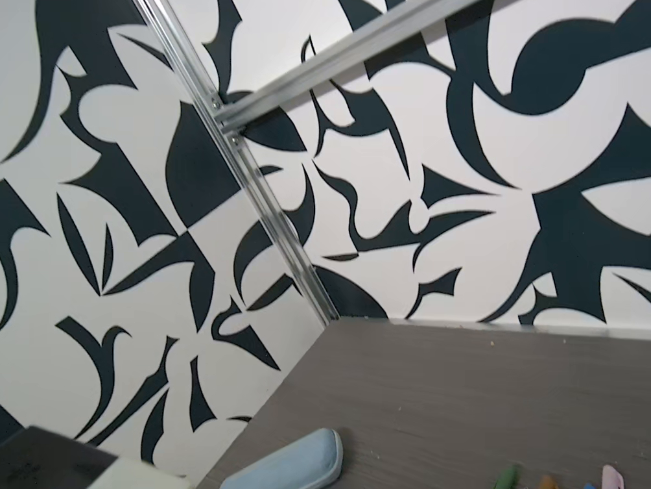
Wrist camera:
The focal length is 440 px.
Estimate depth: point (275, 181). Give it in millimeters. It's about 800 millimeters away.
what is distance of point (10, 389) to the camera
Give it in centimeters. Close to 60.4 centimeters.
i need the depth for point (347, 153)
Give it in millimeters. 661 millimeters from the camera.
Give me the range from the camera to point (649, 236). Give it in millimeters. Somewhere near 438 millimeters.
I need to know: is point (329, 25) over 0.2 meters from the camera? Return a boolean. True
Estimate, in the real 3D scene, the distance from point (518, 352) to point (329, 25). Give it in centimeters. Looks like 45.6 centimeters.
